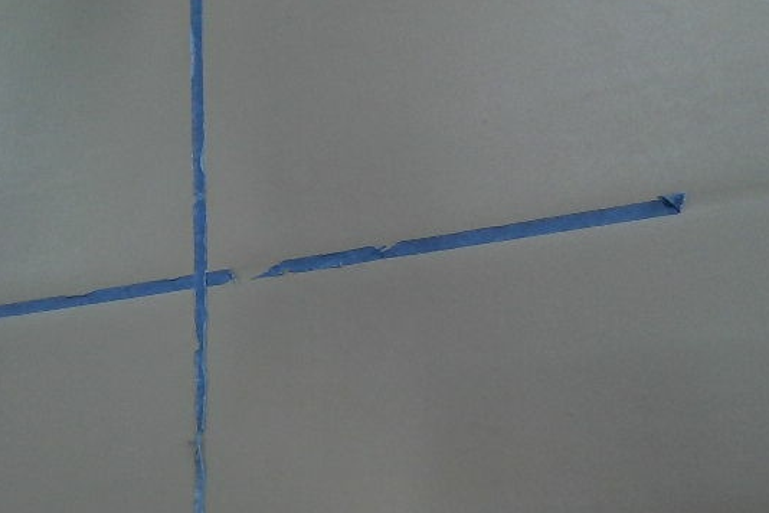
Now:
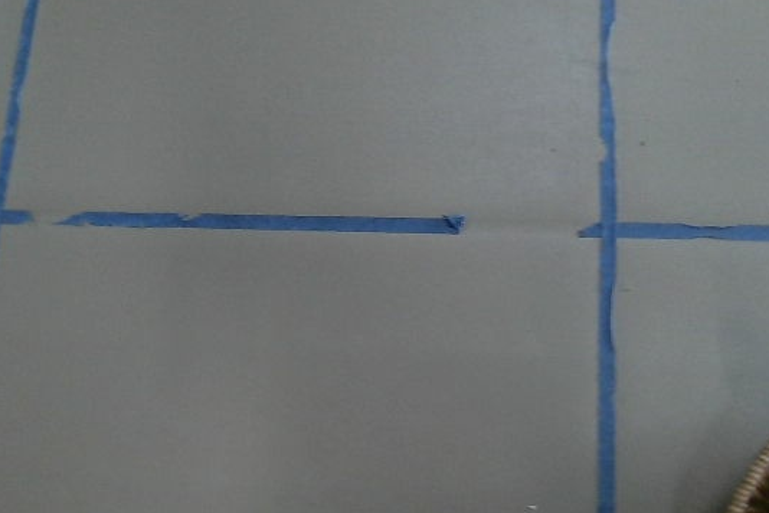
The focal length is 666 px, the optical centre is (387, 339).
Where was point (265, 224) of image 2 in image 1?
[466, 240]
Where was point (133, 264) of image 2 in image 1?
[339, 304]
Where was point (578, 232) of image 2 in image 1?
out of view
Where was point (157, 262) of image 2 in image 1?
[363, 298]
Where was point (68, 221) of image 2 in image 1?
[269, 272]
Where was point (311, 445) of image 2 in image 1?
[559, 463]
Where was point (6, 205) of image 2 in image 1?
[208, 267]
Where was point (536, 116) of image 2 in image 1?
[744, 69]
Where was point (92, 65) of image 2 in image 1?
[265, 117]
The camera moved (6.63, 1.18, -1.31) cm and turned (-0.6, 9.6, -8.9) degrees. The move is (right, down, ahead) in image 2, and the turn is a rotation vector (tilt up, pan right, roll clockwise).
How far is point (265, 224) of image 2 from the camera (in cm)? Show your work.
Match in image 1: (466, 240)
Lens distortion: small
Without the rotation = (466, 240) rotated by (0.6, -9.6, 8.9) degrees = (369, 238)
Parallax in x = 369 - 265 = 104 px
Pixels from centre = 369 - 387 = -18 px
Depth = (focal length * move right - pixels from centre * move ahead) / parallax = (666 * 6.63 - (-18) * (-1.31)) / 104 = (4415.58 - 23.58) / 104 = 4392 / 104 = 42.2 cm
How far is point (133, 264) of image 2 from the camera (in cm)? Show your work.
Match in image 1: (339, 304)
Lens distortion: small
Without the rotation = (339, 304) rotated by (0.6, -9.6, 8.9) degrees = (232, 280)
Parallax in x = 232 - 133 = 99 px
Pixels from centre = 232 - 387 = -155 px
Depth = (focal length * move right - pixels from centre * move ahead) / parallax = (666 * 6.63 - (-155) * (-1.31)) / 99 = (4415.58 - 203.05) / 99 = 4212.53 / 99 = 42.6 cm
